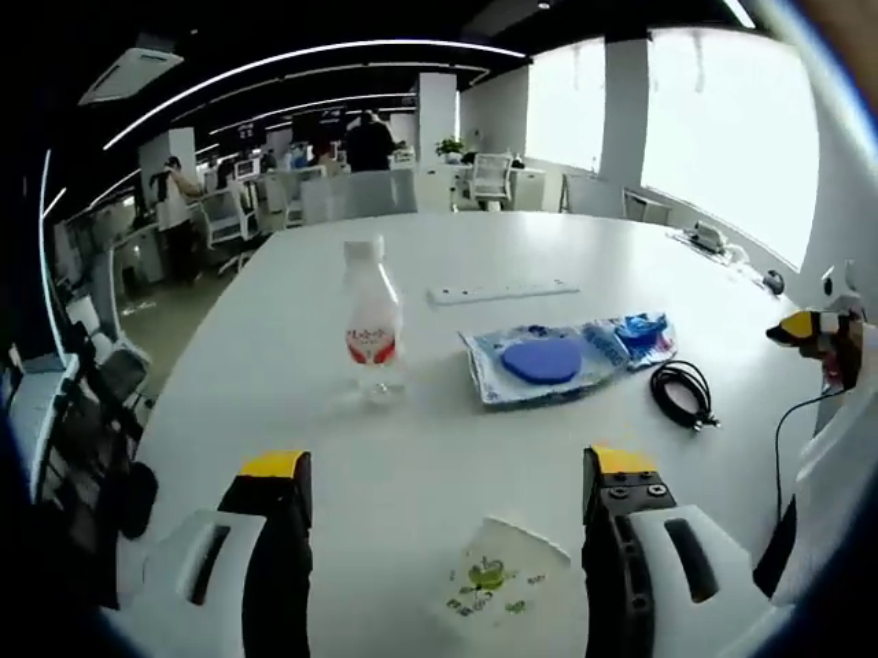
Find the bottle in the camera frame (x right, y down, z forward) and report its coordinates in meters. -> (-0.058, -0.014, 0.231)
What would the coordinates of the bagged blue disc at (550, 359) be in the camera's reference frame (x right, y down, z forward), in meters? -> (0.129, 0.043, 0.345)
